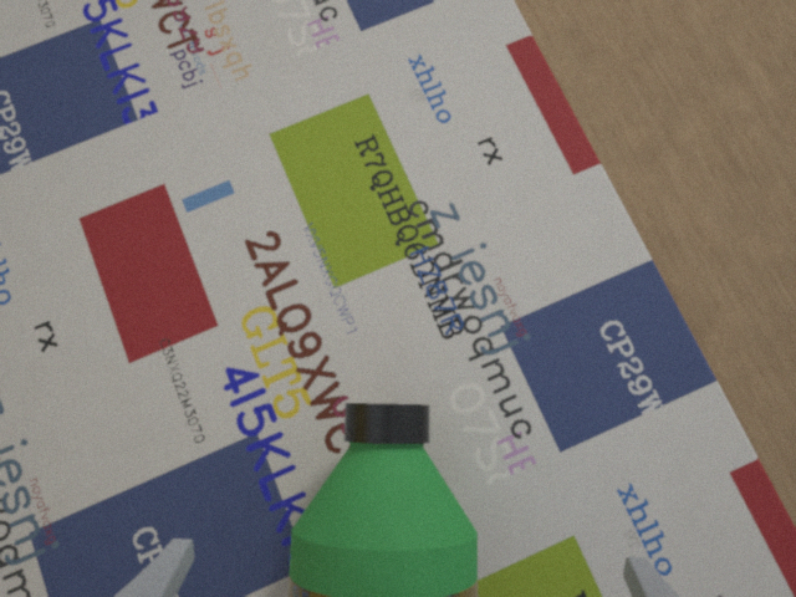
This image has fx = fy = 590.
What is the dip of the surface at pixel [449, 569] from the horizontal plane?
41°
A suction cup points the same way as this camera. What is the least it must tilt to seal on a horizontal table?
11°
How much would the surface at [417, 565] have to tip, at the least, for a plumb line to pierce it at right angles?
21°
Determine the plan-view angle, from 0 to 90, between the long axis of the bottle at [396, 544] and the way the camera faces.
5°
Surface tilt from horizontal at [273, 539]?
0°
